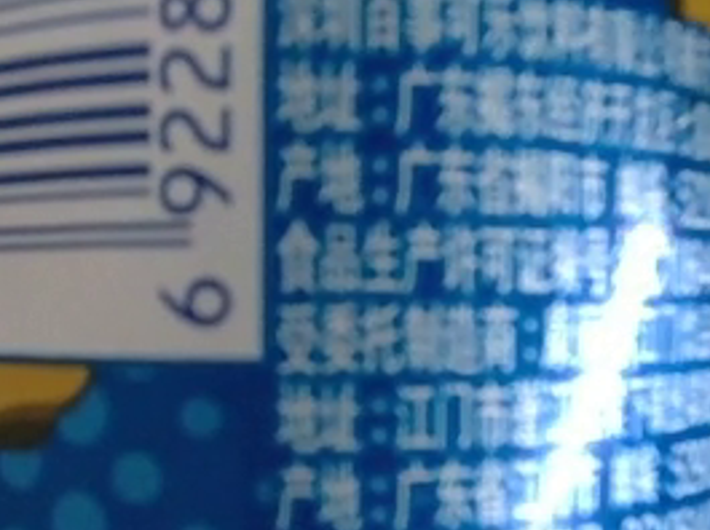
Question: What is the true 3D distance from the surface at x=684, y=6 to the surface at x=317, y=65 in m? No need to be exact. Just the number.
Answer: 0.02

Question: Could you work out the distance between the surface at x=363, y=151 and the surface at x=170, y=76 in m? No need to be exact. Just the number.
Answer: 0.01

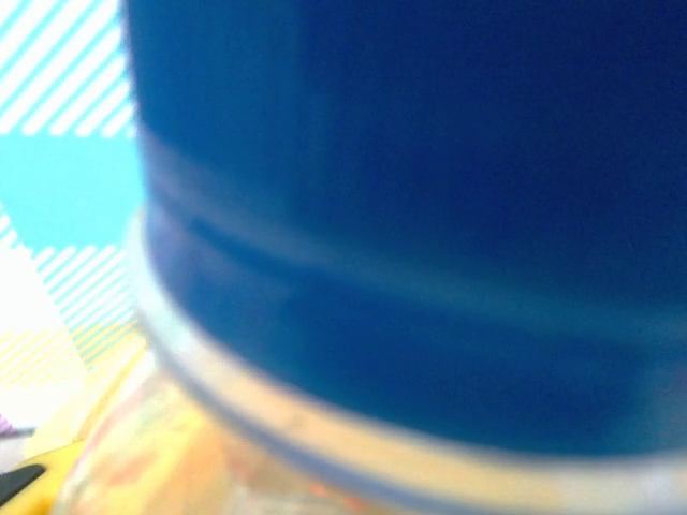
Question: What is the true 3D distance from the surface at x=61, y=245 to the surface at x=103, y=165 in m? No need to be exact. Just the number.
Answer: 0.07

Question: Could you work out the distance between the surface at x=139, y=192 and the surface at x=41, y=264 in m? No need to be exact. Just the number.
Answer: 0.09

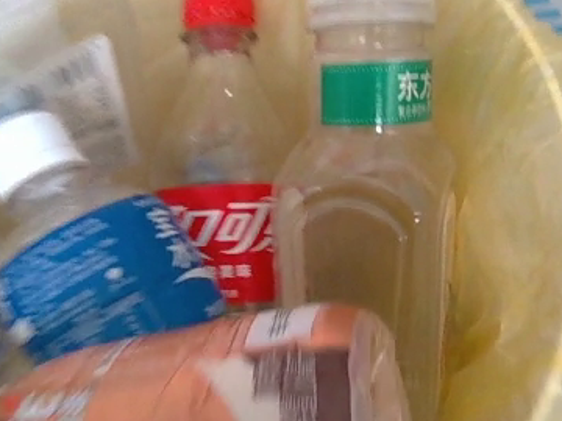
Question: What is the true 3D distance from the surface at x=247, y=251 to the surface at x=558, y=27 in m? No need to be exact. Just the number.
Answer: 0.25

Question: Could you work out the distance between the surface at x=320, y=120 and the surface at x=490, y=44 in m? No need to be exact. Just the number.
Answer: 0.06

